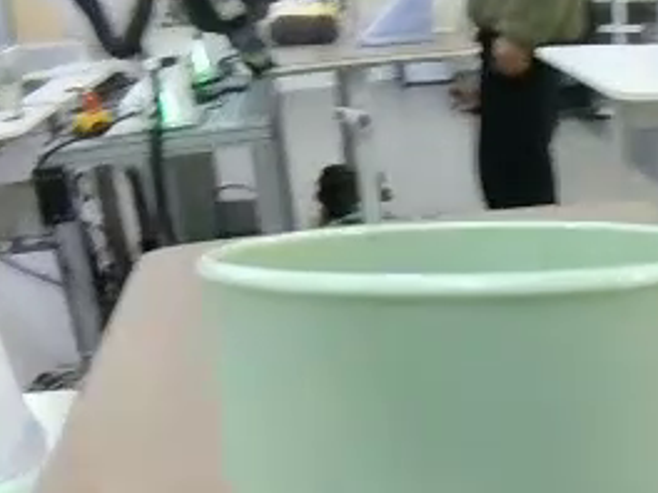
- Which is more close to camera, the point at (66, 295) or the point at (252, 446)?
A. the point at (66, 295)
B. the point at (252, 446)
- B
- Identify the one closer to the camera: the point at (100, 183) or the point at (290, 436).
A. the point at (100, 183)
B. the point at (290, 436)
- B
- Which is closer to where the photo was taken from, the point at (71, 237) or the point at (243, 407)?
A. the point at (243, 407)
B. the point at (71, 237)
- A
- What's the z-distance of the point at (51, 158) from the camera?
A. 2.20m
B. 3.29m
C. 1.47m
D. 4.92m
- A
